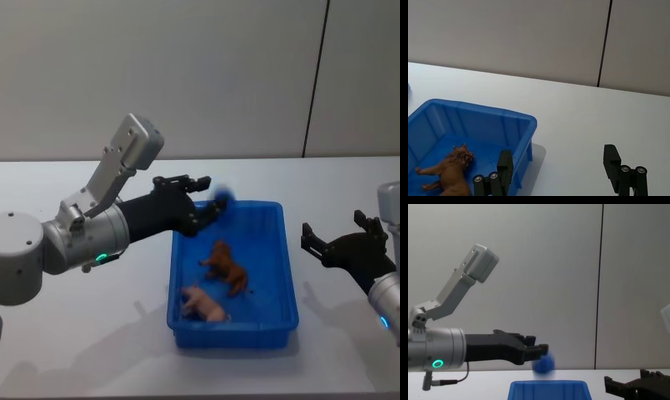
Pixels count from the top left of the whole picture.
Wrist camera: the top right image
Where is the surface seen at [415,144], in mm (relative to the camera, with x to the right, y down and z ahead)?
(-176, 66, 320)

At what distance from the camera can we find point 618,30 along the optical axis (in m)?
0.404

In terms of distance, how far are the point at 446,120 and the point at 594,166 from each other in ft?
0.792

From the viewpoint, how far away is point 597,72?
46.8cm

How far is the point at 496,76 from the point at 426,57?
0.200 metres

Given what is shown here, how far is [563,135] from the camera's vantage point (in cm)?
37.2

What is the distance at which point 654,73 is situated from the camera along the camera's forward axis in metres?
0.432

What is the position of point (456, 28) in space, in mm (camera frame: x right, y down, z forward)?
(-184, -156, 498)

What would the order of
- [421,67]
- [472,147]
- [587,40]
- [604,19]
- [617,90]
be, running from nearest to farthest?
[472,147], [604,19], [587,40], [617,90], [421,67]

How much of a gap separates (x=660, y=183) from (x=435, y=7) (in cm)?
53.8

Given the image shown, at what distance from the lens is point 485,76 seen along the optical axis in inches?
20.41

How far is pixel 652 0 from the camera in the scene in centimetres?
35.9

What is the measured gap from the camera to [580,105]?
0.431 metres

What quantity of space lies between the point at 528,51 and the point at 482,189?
1.237 feet

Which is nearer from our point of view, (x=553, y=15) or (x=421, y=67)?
(x=553, y=15)

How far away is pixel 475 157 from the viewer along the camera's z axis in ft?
1.110

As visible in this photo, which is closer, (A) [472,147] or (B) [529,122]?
(B) [529,122]

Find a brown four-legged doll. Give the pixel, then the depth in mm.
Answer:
[451, 184], 281 mm
